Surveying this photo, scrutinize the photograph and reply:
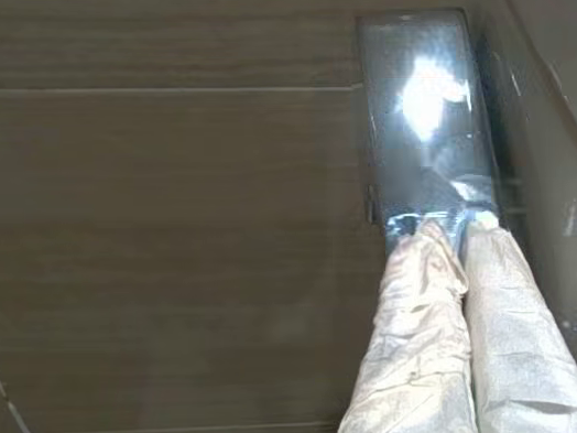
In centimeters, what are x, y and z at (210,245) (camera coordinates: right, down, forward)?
(-4.5, 1.8, 44.5)

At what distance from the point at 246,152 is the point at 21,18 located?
121 millimetres

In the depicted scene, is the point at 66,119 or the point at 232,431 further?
the point at 232,431

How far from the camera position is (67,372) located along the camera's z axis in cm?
52.9

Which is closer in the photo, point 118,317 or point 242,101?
point 242,101

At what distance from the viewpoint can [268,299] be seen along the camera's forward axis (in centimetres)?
48.0

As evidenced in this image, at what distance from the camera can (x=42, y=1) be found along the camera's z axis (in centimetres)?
34.1

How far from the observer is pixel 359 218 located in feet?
1.425

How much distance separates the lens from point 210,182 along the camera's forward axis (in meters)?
0.413

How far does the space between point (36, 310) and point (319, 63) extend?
25.4 cm

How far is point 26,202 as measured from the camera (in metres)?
0.419

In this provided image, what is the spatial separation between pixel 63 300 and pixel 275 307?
0.444 feet

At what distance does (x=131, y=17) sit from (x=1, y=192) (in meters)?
0.133

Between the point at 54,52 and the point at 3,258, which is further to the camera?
the point at 3,258

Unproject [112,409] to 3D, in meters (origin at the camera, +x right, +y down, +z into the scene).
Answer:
(-0.135, 0.151, 0.564)

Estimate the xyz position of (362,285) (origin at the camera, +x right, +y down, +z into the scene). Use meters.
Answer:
(0.051, 0.047, 0.476)

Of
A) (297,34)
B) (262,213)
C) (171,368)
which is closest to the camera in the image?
(297,34)

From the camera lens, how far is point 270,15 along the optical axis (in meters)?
0.345

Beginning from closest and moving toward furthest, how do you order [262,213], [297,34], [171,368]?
[297,34], [262,213], [171,368]

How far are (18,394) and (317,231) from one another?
27.0cm

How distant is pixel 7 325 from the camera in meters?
0.490

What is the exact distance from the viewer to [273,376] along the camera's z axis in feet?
1.767

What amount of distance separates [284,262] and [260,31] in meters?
0.157
